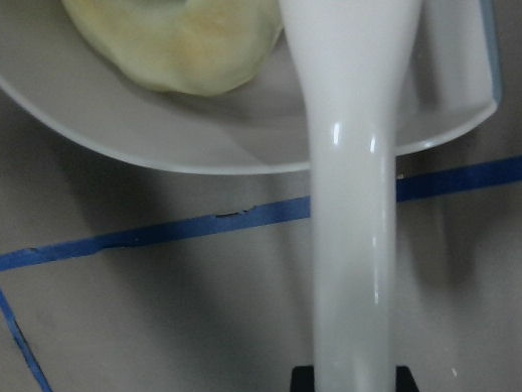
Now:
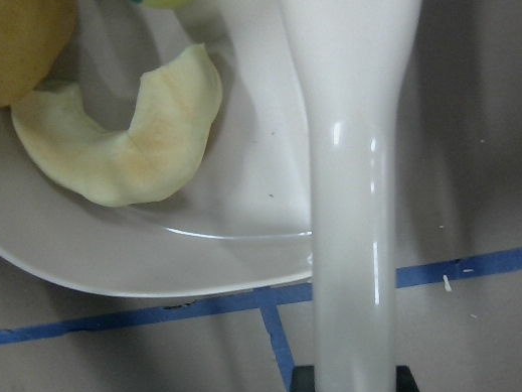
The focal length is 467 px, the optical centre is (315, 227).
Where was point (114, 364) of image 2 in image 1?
[154, 286]
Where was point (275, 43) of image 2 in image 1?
out of view
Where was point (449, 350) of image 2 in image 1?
out of view
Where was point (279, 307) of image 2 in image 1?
hidden
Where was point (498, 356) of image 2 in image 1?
out of view
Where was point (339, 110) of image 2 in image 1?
moved
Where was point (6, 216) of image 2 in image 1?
[36, 69]
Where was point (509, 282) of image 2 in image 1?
out of view
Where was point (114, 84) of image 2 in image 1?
out of view
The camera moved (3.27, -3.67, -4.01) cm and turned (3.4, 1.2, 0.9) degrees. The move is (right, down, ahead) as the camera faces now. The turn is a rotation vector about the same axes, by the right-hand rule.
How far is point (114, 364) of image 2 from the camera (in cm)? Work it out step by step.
In image 1: (154, 286)
Lens distortion: small
Without the rotation = (154, 286) rotated by (-3.4, -1.2, -0.9) degrees = (143, 318)
Disparity in y = 318 - 364 = -46 px
Pixels from centre = 318 - 227 = 91 px
Depth = (focal length * move down - pixels from centre * move ahead) / disparity = (467 * (-3.67) - 91 * (-4.01)) / (-46) = (-1713.89 - (-364.91)) / (-46) = -1348.98 / (-46) = 29.3 cm
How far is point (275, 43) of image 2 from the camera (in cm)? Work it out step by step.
In image 1: out of view, so can't triangulate
Estimated depth ~ 19.7 cm
